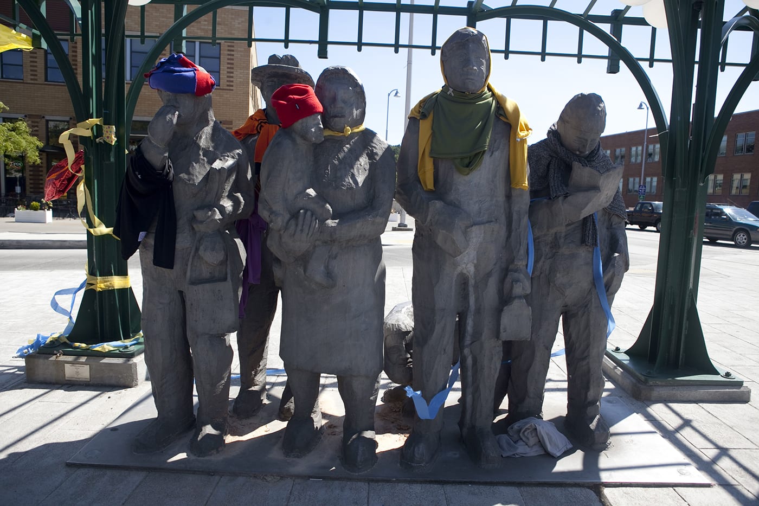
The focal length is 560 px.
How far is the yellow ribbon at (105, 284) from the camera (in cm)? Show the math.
Endpoints: (85, 283), (130, 284)
Actual size: about 35.4 cm
Apparent size = sqrt((130 - 85)^2 + (284 - 283)^2) = 45 px
Distance = focal length * actual size / apparent size = 560 * 35.4 / 45 = 440.5 cm
